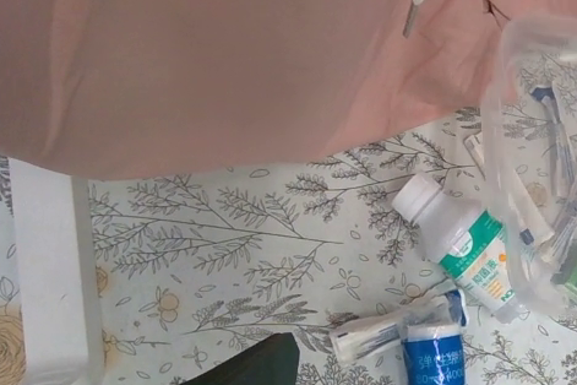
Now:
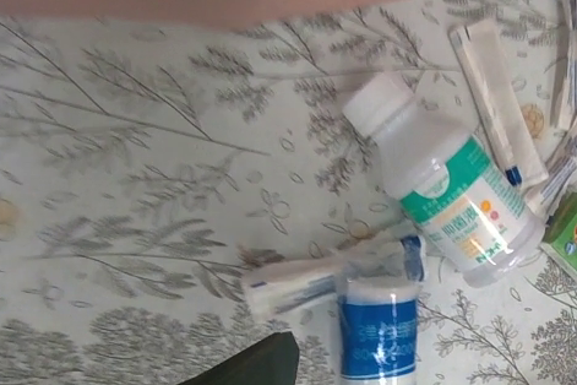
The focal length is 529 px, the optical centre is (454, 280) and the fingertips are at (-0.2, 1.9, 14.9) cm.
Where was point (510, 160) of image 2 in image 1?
[522, 225]
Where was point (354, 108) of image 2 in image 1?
[399, 201]
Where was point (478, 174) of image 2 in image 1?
[494, 235]
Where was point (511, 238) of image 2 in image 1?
[526, 280]
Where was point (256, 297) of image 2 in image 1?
[341, 345]
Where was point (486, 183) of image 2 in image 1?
[501, 241]
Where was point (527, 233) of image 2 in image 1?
[539, 276]
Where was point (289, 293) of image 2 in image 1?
[365, 341]
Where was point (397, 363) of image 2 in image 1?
[451, 384]
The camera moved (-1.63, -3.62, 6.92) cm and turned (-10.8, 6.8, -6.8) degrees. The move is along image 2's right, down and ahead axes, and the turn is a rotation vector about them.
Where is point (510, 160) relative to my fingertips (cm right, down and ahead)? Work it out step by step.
Match in image 1: (522, 225)
Lens distortion: small
Without the rotation = (522, 225) rotated by (10.8, -6.8, 6.8) degrees = (472, 127)
Parallax in x = 472 - 510 = -38 px
Pixels from centre = 472 - 454 = 18 px
Depth = (focal length * move right - pixels from centre * move ahead) / parallax = (529 * (-1.63) - 18 * 6.92) / (-38) = (-862.27 - 124.56) / (-38) = -986.83 / (-38) = 26.0 cm
Right of the camera = (x - centre x) * depth / focal length = (510 - 454) * 26.0 / 529 = 2.8 cm
Down from the camera = (y - centre y) * depth / focal length = (160 - 280) * 26.0 / 529 = -5.9 cm
From the fingertips = (right, down, depth) - fingertips = (2.8, -5.9, 26.0) - (-0.2, 1.9, 14.9) = (3.0, -7.8, 11.1) cm
Is that point where the fingertips would close? no
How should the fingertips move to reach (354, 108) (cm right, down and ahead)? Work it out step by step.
Match in image 1: (399, 201)
Lens distortion: small
Without the rotation = (399, 201) rotated by (10.8, -6.8, 6.8) degrees = (347, 82)
Parallax in y = 82 - 108 = -26 px
Pixels from centre = 82 - 280 = -198 px
Depth = (focal length * move down - pixels from centre * move ahead) / parallax = (529 * (-3.62) - (-198) * 6.92) / (-26) = (-1914.98 - (-1370.16)) / (-26) = -544.82 / (-26) = 21.0 cm
Right of the camera = (x - centre x) * depth / focal length = (354 - 454) * 21.0 / 529 = -4.0 cm
Down from the camera = (y - centre y) * depth / focal length = (108 - 280) * 21.0 / 529 = -6.8 cm
From the fingertips = (right, down, depth) - fingertips = (-4.0, -6.8, 21.0) - (-0.2, 1.9, 14.9) = (-3.8, -8.7, 6.1) cm
Is that point where the fingertips would close? no
